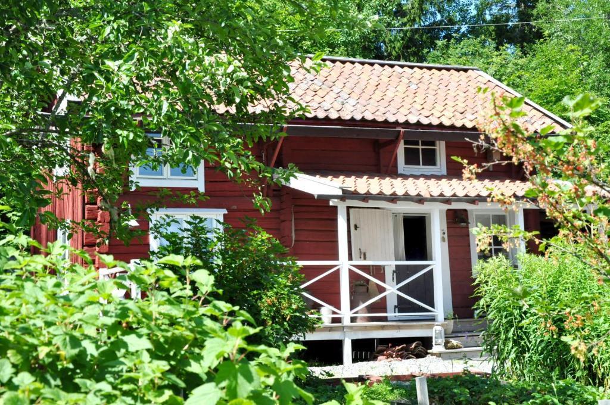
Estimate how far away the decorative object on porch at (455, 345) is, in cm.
1203.1
